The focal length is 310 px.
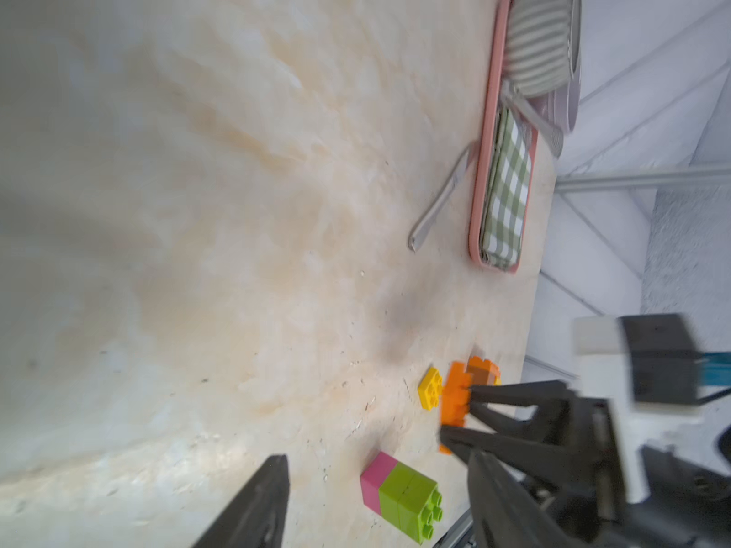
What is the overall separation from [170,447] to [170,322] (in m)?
0.054

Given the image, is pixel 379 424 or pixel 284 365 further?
pixel 379 424

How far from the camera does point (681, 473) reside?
0.163 metres

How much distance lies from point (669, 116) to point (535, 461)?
2.316 feet

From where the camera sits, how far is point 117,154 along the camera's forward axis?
11.7cm

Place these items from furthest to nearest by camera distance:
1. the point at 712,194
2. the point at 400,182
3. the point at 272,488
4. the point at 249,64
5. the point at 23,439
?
the point at 712,194 → the point at 400,182 → the point at 249,64 → the point at 23,439 → the point at 272,488

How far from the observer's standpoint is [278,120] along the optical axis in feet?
0.546

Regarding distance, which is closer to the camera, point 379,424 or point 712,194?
point 379,424

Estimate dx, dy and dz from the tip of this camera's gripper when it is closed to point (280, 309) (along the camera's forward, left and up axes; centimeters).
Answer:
(8.6, 5.1, 3.5)

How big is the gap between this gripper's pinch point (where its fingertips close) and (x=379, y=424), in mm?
193

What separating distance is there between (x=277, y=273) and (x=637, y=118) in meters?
0.744

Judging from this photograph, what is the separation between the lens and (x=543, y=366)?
732mm

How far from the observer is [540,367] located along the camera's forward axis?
0.734 meters

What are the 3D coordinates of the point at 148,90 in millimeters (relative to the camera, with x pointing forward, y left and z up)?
(123, 83, 65)

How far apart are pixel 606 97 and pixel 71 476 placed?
782 millimetres

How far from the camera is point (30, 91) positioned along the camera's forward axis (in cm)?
10.0

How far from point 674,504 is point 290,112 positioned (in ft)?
0.924

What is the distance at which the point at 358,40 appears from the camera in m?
0.206

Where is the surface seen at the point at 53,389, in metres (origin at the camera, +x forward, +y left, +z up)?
(0.107, 0.109, -0.038)

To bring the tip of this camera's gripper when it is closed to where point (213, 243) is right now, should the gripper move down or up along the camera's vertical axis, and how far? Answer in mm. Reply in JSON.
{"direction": "up", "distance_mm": 68}

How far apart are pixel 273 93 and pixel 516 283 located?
1.899 feet

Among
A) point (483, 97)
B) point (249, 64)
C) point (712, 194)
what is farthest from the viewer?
point (712, 194)

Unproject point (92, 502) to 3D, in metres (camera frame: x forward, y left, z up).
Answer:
(0.118, 0.107, -0.084)

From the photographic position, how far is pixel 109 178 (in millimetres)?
115

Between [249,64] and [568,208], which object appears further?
[568,208]

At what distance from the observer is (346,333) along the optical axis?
0.225 meters

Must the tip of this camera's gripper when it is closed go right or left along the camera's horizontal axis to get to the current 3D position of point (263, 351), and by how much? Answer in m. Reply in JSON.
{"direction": "left", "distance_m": 0.059}
